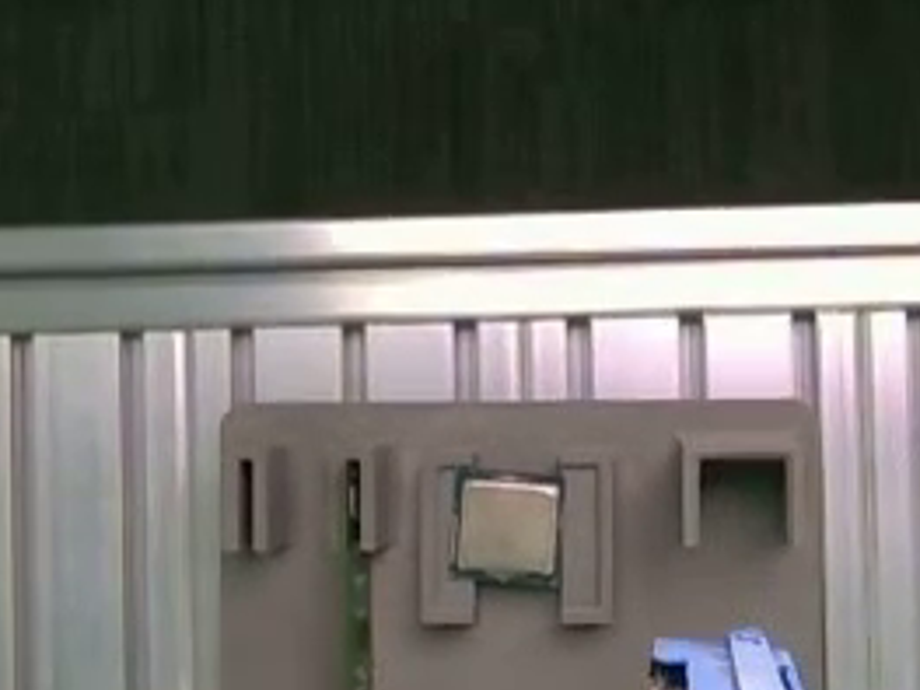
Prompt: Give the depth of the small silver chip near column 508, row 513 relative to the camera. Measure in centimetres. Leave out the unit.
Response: 46.4

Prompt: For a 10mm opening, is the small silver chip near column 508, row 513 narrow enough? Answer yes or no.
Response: No

